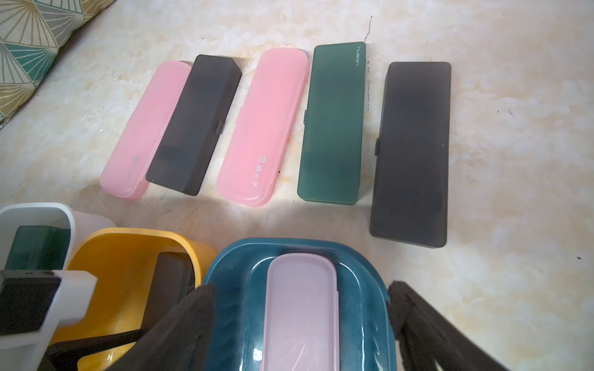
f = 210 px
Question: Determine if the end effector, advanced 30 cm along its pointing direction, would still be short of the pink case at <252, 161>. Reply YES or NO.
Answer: NO

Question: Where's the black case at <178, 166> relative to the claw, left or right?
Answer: I'm going with left.

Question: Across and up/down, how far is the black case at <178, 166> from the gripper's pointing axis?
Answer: The alignment correction needed for the black case at <178, 166> in the gripper's frame is 17.4 cm left and 2.3 cm down.

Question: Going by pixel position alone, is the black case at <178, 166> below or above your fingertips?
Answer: The black case at <178, 166> appears above the fingertips in the frame.

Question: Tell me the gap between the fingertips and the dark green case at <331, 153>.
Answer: The fingertips are 18.1 cm from the dark green case at <331, 153>.

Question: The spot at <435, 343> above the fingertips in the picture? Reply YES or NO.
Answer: NO.

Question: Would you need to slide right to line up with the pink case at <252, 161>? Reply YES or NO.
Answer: NO

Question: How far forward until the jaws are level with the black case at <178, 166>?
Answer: I'd say 20.7 cm.

